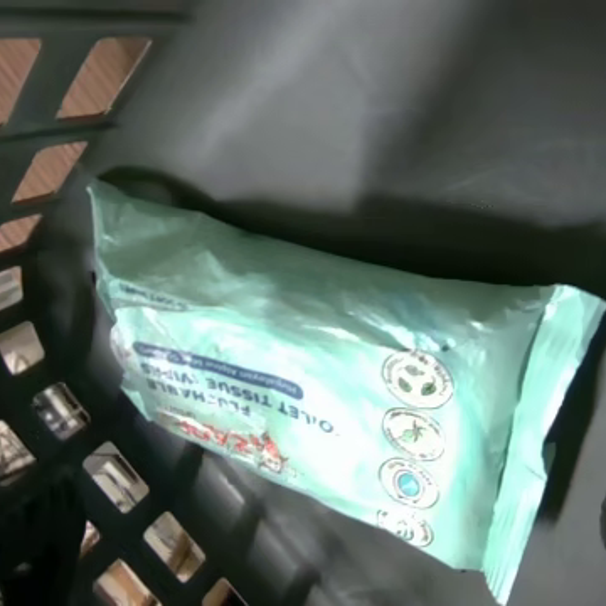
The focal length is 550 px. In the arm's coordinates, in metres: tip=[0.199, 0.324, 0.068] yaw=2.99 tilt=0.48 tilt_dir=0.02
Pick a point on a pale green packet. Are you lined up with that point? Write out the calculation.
Pale green packet: at (366, 377)
Spot straight below the gripper: (391, 409)
Error right in the picture ≈ -0.006 m
Error up in the picture ≈ 0.006 m
Picture right, in the arm's axes = (cos(yaw), sin(yaw)) = (cos(2.99), sin(2.99)) = (-0.989, 0.151)
Picture up, in the arm's axes = (-sin(yaw), cos(yaw)) = (-0.151, -0.989)
Move = error right × picture right + error up × picture up = -0.006 × (-0.989, 0.151) + 0.006 × (-0.151, -0.989) = (0.005, -0.007) m
New position = tip + move = (0.199, 0.324) + (0.005, -0.007) = (0.204, 0.317) m
Distance to move = √(0.005² + (-0.007)²) = 0.009 m
Lined up (within 0.02 m)? 0.009 < 0.02, so yes
